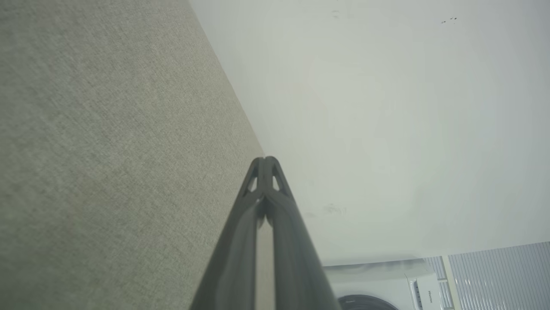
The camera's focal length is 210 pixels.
the point at (355, 59) camera range (m): 0.502
distance camera to the point at (44, 250) (m): 0.106
viewer distance to the point at (180, 87) (m): 0.235
the point at (76, 26) range from camera (m): 0.140
the point at (166, 77) z-depth (m): 0.215
measured depth of the point at (82, 285) (m): 0.119
